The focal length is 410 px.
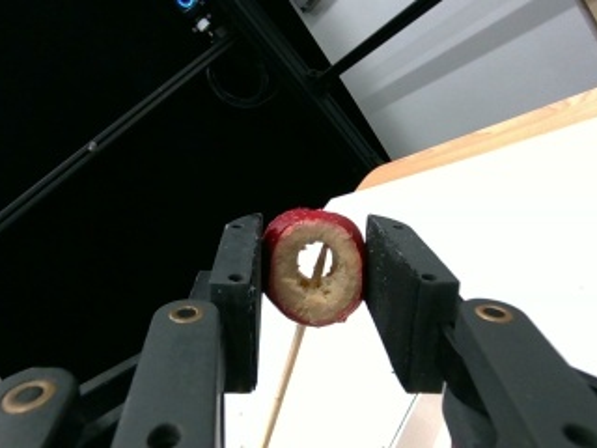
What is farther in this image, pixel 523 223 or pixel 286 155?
pixel 286 155

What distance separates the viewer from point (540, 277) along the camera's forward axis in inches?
9.77

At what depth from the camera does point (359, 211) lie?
1.723ft

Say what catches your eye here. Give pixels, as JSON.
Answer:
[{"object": "red fruit", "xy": [314, 267]}]

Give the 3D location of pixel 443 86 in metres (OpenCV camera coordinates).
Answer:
(0.549, -0.523, 1.568)

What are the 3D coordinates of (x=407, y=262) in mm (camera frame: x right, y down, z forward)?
(21, 7, 79)

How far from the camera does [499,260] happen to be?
0.283m

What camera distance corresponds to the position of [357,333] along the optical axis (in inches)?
13.00

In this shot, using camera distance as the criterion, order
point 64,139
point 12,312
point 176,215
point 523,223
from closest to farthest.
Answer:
point 523,223 → point 12,312 → point 64,139 → point 176,215

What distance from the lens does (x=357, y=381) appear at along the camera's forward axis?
28.7 centimetres

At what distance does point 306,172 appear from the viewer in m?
1.569

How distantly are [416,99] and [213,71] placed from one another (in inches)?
32.05

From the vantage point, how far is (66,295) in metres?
1.096

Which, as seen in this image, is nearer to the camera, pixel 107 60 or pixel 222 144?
pixel 107 60

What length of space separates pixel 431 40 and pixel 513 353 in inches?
64.64

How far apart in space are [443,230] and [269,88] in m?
1.278

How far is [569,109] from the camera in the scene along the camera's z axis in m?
0.401

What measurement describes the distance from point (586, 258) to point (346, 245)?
0.681 feet
